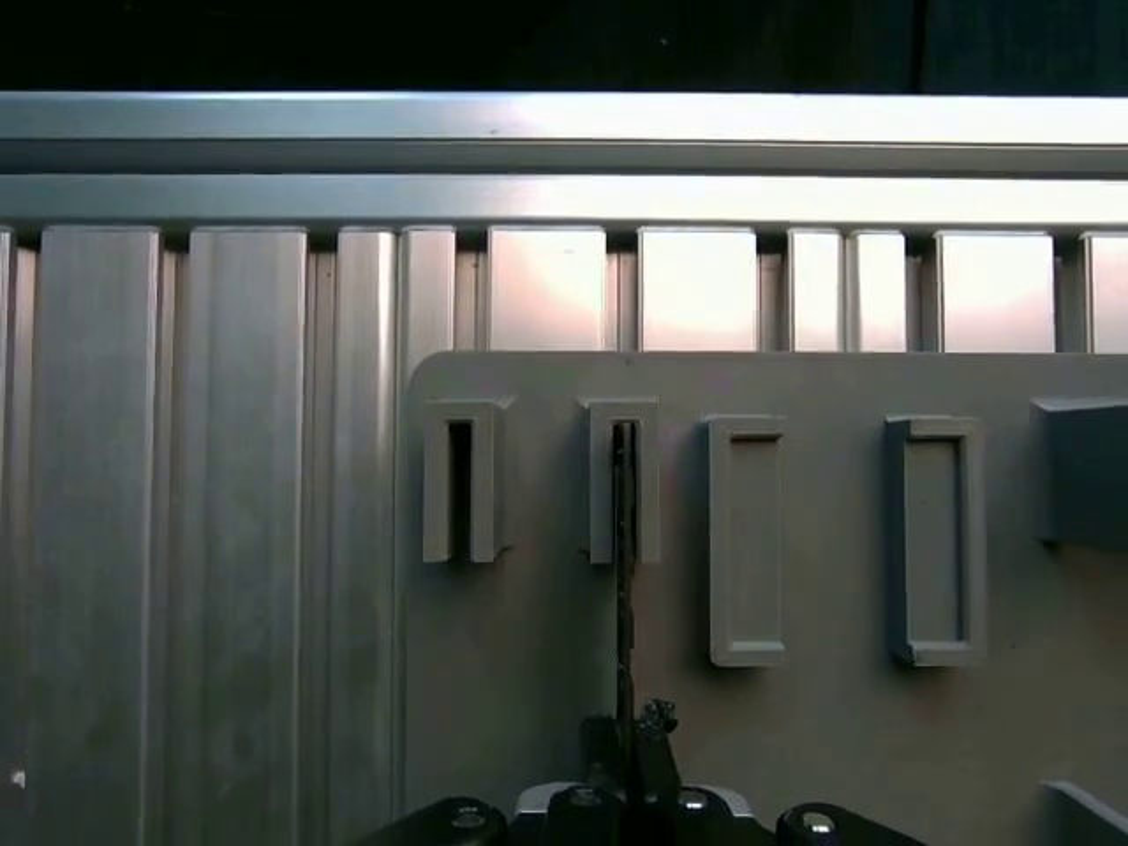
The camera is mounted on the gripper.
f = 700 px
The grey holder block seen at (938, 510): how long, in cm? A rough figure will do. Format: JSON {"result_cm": 6}
